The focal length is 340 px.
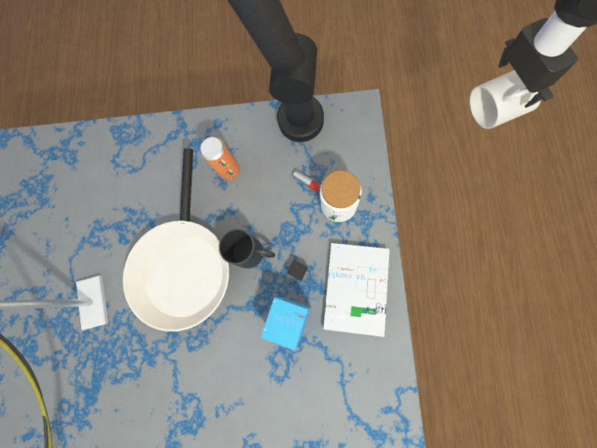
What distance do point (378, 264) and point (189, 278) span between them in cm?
42.8

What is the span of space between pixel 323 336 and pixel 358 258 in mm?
185

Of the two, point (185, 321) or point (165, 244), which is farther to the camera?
point (165, 244)

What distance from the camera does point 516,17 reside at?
1.606 m

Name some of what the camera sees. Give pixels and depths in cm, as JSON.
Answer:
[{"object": "mug", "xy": [241, 249], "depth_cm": 79.0}, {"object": "cube", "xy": [297, 270], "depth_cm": 73.9}, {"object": "box", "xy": [286, 322], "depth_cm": 63.3}]

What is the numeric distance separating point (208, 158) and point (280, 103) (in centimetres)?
27.2

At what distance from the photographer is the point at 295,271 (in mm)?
739

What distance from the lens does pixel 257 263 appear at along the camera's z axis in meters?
0.778

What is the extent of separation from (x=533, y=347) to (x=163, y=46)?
215.5 cm

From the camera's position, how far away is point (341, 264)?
0.742m

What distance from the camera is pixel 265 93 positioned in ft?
5.368

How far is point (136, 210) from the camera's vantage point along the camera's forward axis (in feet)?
2.742

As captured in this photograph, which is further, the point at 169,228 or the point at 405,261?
the point at 405,261

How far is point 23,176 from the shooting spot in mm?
882

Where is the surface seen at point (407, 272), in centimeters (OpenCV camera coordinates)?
(44.9, 20.2, 141.1)

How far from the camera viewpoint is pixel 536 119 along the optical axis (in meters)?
1.497

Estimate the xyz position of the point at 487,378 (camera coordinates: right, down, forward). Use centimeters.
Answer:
(72.5, 59.0, 130.7)

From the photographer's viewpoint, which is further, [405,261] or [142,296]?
[405,261]
